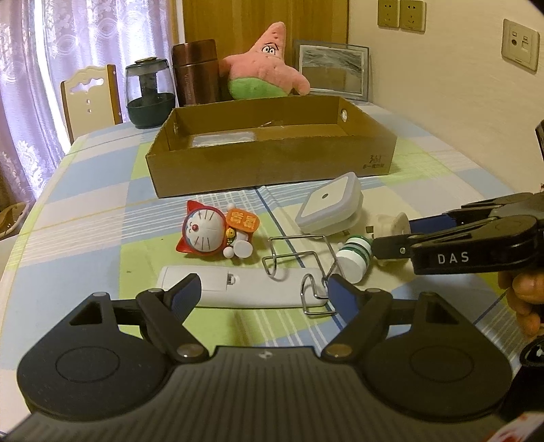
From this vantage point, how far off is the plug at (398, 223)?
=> 205 mm
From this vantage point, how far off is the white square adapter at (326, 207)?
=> 222 mm
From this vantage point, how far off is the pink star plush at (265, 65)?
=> 516 mm
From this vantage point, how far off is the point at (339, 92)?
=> 639 mm
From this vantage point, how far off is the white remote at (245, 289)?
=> 196 mm
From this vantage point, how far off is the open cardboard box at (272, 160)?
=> 304 mm
